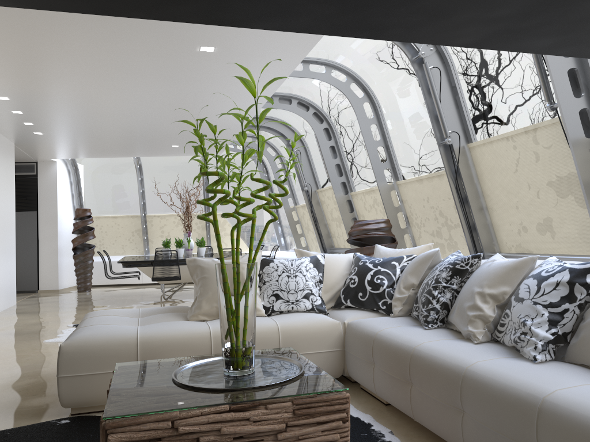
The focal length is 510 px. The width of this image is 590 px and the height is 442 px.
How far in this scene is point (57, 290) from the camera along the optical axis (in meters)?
11.2

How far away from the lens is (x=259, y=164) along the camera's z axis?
12.2 m

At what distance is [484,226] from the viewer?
5064 mm

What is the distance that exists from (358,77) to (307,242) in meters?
5.12

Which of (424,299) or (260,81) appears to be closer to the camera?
(424,299)

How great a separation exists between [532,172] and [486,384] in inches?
109

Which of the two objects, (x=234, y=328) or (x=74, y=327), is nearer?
(x=234, y=328)

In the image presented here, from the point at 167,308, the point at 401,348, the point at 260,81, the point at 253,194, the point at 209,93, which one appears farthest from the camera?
the point at 209,93

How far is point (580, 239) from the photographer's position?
4087 mm

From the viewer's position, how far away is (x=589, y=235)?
157 inches

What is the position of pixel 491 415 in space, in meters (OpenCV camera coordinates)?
(0.79, 0.78, 2.05)

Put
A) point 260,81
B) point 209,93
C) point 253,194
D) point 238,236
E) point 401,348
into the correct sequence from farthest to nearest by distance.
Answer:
point 209,93 → point 260,81 → point 401,348 → point 253,194 → point 238,236

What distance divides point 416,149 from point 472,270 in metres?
3.21

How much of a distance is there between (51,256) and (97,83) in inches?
262

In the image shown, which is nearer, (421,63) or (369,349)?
(369,349)

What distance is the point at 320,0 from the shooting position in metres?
0.23

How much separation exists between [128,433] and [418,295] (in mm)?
2057

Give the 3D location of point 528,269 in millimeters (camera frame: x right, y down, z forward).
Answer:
(1191, 246, 2612)

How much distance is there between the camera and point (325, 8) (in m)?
0.24

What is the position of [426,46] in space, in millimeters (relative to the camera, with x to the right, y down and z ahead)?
(1269, -1688, 4947)

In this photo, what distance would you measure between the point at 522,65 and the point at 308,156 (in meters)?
5.48

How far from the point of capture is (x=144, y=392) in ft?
7.03

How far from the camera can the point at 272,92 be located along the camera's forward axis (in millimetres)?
6492
